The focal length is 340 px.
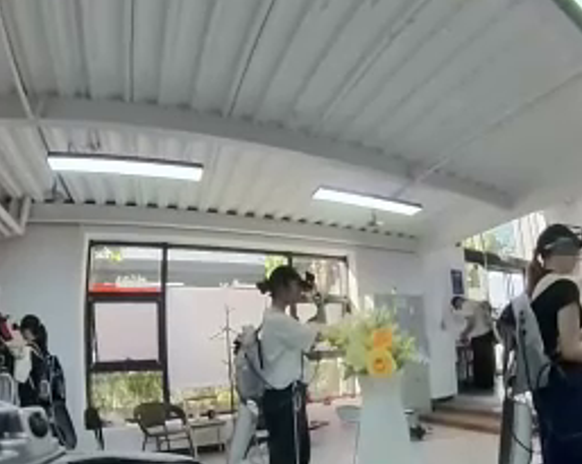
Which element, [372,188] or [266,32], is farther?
[372,188]

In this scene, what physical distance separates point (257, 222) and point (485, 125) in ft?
9.68

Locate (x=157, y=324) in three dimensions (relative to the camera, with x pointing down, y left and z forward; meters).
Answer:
(1.077, 1.689, 4.160)

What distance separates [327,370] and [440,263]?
2326 millimetres

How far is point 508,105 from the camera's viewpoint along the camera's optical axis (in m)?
2.44

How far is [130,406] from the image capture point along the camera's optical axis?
12.208 ft

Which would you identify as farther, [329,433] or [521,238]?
[521,238]

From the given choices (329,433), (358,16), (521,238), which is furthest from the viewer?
(521,238)

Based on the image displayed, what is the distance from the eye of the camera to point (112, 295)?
161.84 inches

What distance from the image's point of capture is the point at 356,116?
9.249ft

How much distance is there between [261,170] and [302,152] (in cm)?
75.7

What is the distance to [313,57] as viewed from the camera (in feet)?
7.48

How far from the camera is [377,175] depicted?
10.727 feet

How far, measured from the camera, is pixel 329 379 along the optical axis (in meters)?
3.97

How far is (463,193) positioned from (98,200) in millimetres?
4142

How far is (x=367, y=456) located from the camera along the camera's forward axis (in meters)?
0.45

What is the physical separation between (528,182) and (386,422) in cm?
401.8

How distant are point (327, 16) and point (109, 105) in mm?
1639

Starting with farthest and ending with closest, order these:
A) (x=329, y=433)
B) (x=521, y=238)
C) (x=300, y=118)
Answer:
(x=521, y=238) > (x=329, y=433) > (x=300, y=118)

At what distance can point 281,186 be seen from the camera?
3.91 m

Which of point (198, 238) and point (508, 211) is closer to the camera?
point (508, 211)

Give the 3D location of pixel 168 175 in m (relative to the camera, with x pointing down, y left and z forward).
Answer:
(-0.474, 0.989, 2.887)

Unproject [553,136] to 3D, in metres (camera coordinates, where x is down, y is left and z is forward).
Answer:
(-1.021, -2.309, 2.615)
